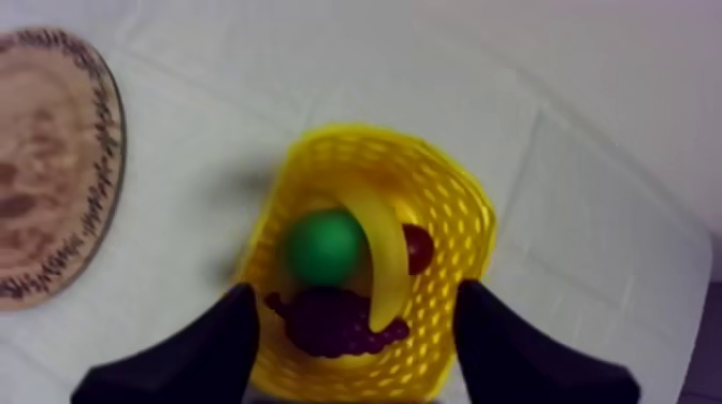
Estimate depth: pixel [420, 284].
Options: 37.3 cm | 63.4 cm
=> 37.3 cm
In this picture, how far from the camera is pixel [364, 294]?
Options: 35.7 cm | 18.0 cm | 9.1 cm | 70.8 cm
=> 35.7 cm
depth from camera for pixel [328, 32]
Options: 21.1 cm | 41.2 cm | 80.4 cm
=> 41.2 cm
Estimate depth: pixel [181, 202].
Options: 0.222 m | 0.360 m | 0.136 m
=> 0.360 m
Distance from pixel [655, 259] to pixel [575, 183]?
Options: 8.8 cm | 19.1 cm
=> 19.1 cm
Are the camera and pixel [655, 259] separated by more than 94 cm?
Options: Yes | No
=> No
